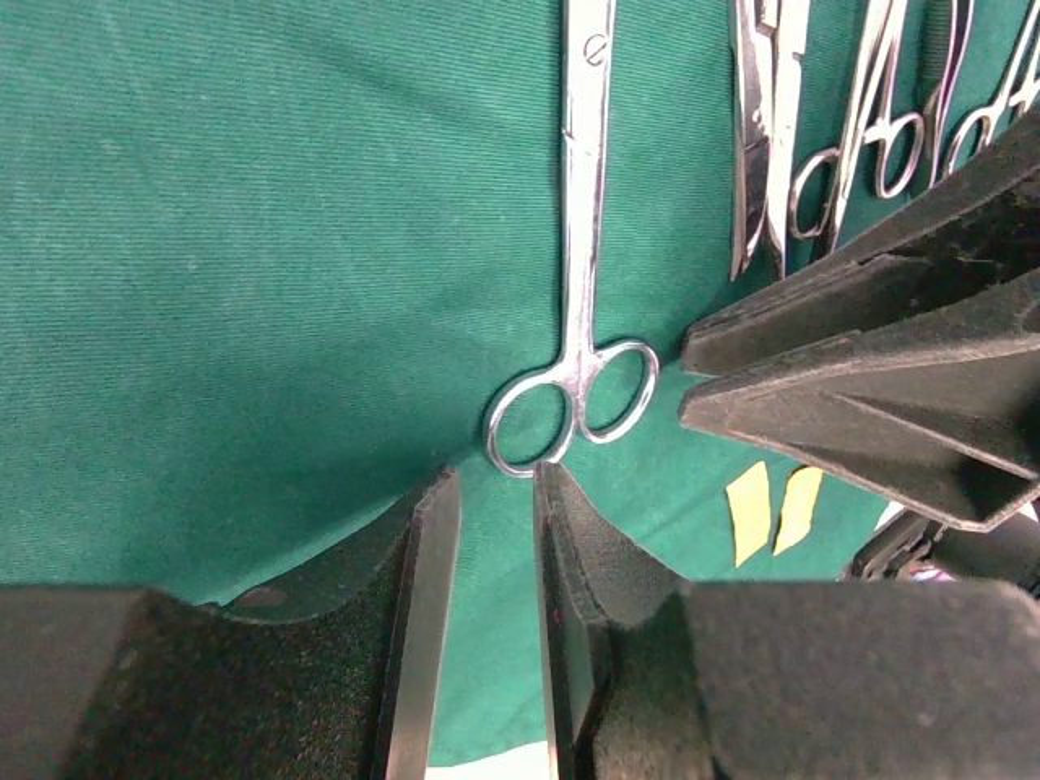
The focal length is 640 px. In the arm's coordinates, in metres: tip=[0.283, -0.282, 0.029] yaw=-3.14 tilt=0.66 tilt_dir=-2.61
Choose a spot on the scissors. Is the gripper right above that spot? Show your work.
Scissors: at (579, 364)
Going straight down, the gripper lands at: (478, 461)
Offset right in the picture ≈ 0.030 m
Offset up in the picture ≈ 0.018 m
Picture right, in the arm's axes = (cos(yaw), sin(yaw)) = (cos(-3.14), sin(-3.14)) = (-1.000, -0.002)
Picture up, in the arm's axes = (-sin(yaw), cos(yaw)) = (0.002, -1.000)
Move = offset right × picture right + offset up × picture up = 0.030 × (-1.000, -0.002) + 0.018 × (0.002, -1.000) = (-0.030, -0.018) m
Goal = tip + move = (0.283, -0.282) + (-0.030, -0.018) = (0.253, -0.300) m
Length of the move = √((-0.030)² + (-0.018)²) = 0.035 m
Lined up (within 0.02 m)? 0.035 ≥ 0.02, so no
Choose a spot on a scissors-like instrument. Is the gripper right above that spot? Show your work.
Scissors-like instrument: at (879, 82)
Going straight down, the gripper lands at: (478, 461)
Offset right in the picture ≈ 0.129 m
Offset up in the picture ≈ 0.077 m
Picture right, in the arm's axes = (cos(yaw), sin(yaw)) = (cos(-3.14), sin(-3.14)) = (-1.000, -0.002)
Picture up, in the arm's axes = (-sin(yaw), cos(yaw)) = (0.002, -1.000)
Move = offset right × picture right + offset up × picture up = 0.129 × (-1.000, -0.002) + 0.077 × (0.002, -1.000) = (-0.129, -0.077) m
Goal = tip + move = (0.283, -0.282) + (-0.129, -0.077) = (0.154, -0.359) m
Length of the move = √((-0.129)² + (-0.077)²) = 0.150 m
Lined up (within 0.02 m)? 0.150 ≥ 0.02, so no
